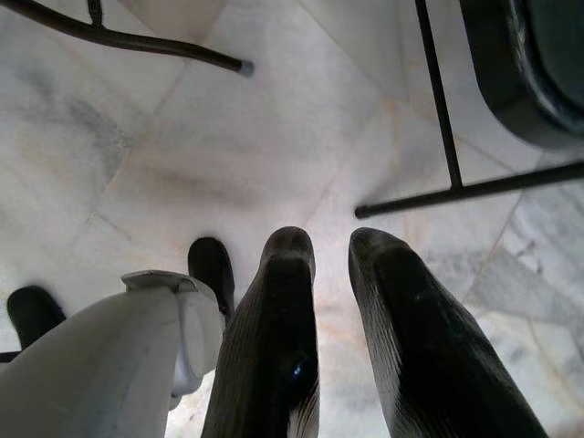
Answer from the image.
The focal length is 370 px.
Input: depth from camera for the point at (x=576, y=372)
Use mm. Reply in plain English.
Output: About 681 millimeters.
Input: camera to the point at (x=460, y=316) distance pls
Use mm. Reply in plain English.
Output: Close to 64 millimeters.
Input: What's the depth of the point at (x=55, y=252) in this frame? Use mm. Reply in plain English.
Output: It's about 611 millimeters away.
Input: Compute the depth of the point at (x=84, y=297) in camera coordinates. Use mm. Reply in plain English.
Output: Depth: 611 millimeters.
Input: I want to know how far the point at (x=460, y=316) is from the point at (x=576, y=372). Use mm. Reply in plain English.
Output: They're about 841 millimeters apart.
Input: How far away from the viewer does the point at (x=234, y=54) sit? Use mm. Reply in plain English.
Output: Maybe 622 millimeters.
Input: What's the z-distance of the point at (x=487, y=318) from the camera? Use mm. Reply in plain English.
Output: The depth is 666 millimeters.
